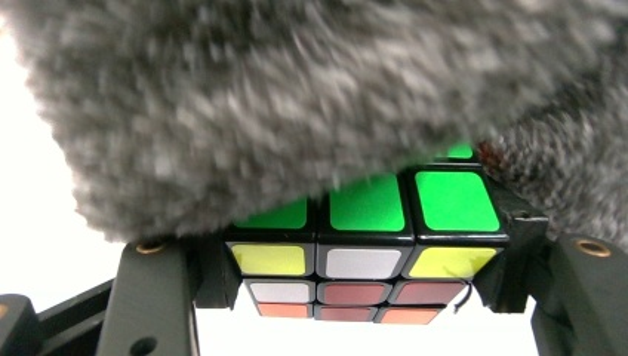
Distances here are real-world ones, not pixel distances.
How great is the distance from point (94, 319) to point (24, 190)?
0.229 m

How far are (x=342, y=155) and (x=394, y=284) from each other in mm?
41

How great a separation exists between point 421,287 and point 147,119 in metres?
0.080

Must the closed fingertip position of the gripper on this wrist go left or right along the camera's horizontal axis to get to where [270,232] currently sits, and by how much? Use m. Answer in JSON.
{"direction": "left", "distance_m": 0.020}

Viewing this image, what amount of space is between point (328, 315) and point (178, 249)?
0.058 meters

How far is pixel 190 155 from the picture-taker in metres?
0.071

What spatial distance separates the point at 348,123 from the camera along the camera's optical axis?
66 mm

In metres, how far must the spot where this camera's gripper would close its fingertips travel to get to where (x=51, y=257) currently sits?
0.188

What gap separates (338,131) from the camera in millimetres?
67

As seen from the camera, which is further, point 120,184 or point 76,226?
point 76,226

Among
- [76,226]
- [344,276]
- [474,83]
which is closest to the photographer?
[474,83]

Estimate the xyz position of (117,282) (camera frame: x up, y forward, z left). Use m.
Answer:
(-0.019, 0.059, 0.036)

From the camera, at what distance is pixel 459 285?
86 millimetres

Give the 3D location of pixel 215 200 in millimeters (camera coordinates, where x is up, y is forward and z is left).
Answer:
(-6, 79, 24)

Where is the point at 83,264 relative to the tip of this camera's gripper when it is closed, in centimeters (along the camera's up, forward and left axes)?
(-4.5, 7.4, 14.5)

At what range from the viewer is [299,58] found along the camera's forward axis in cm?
6.8

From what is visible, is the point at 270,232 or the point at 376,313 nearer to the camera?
the point at 270,232

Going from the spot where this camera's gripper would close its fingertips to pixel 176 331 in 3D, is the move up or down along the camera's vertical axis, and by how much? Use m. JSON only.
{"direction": "down", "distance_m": 0.018}

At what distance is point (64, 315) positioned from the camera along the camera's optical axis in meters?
0.062

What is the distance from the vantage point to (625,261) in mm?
61

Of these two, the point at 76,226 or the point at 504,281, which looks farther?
the point at 76,226

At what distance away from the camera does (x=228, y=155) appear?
72 millimetres

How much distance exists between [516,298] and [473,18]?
6.6 cm

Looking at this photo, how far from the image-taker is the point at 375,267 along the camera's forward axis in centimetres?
7.9

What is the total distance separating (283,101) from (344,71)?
1.4cm

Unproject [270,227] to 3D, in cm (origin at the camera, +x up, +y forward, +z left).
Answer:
(-1.1, 7.3, 1.0)

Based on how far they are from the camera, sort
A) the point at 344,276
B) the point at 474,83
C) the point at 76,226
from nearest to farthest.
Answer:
the point at 474,83 < the point at 344,276 < the point at 76,226
